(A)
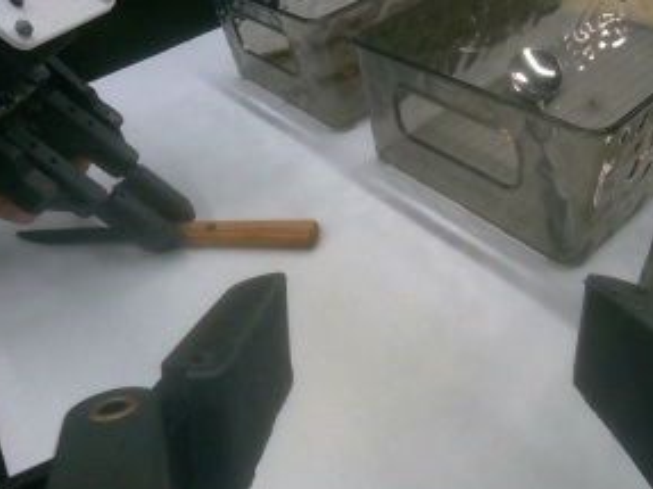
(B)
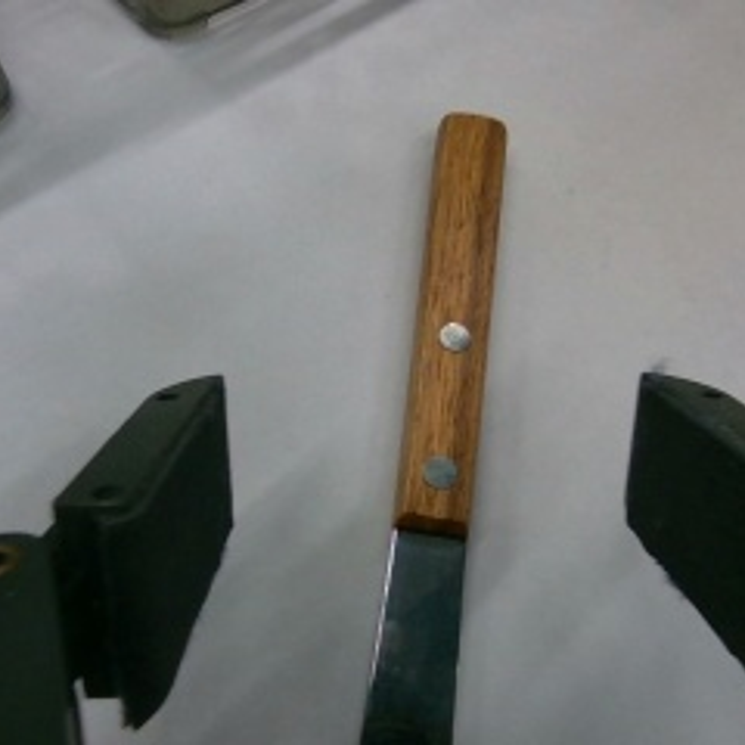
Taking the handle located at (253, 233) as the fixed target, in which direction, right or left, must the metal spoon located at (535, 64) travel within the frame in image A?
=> Left.
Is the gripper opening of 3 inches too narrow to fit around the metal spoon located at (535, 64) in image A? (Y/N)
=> N.
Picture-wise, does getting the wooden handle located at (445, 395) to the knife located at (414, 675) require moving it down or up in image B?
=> Down.
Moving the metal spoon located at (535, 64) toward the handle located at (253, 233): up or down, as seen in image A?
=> Down.
